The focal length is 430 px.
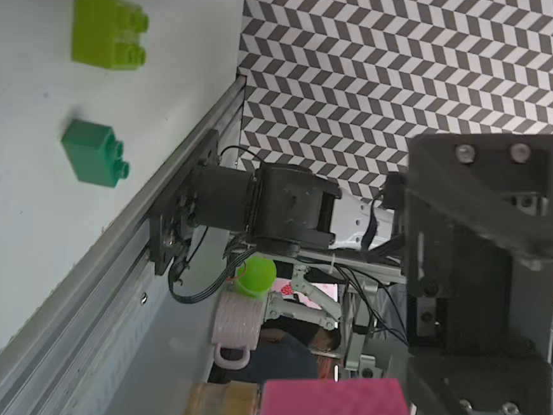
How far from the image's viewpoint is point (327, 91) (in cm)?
70.3

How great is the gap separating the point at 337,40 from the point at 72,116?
525mm

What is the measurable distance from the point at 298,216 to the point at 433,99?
0.394 metres

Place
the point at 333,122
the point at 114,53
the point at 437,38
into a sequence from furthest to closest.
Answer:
the point at 333,122 → the point at 437,38 → the point at 114,53

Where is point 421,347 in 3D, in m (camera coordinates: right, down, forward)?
(0.071, 0.063, 0.204)

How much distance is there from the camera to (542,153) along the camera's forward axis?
0.155 m

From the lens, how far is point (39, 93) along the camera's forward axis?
0.639 ft

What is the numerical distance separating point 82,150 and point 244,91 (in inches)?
20.35

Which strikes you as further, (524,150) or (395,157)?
(395,157)

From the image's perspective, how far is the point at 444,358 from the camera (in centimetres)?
19.6

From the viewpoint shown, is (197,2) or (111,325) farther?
(197,2)

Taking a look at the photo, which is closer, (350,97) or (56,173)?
(56,173)

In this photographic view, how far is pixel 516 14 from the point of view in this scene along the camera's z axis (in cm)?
61.0

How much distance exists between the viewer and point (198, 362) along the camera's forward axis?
737mm

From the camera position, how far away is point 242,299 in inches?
31.42

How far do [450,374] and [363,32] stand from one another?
1.892 feet

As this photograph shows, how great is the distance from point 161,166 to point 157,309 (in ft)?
0.468

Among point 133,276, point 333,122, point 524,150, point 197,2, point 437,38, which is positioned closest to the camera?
point 524,150

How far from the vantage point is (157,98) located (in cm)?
34.8

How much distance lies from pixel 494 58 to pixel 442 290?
22.76 inches

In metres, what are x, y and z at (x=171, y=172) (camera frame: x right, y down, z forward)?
(-0.093, -0.030, 0.403)

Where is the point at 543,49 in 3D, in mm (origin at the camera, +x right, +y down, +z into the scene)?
(422, -232, 624)

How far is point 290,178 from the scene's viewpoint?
422mm
